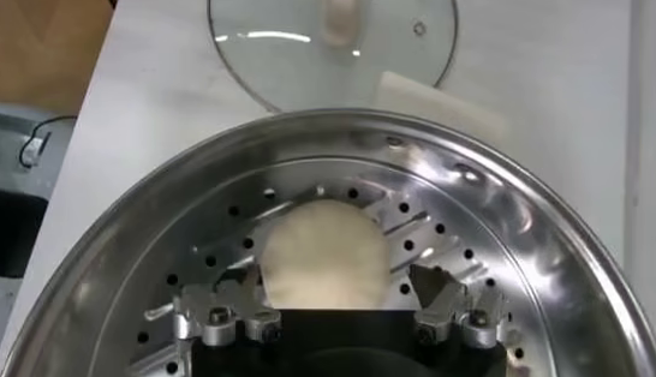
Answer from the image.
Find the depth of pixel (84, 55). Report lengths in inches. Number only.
45.6
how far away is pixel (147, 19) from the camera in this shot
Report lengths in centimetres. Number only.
41.6
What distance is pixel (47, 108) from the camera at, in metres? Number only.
1.119
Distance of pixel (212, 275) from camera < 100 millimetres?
no
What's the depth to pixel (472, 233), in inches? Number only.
9.9
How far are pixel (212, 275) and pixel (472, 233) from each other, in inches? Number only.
6.5
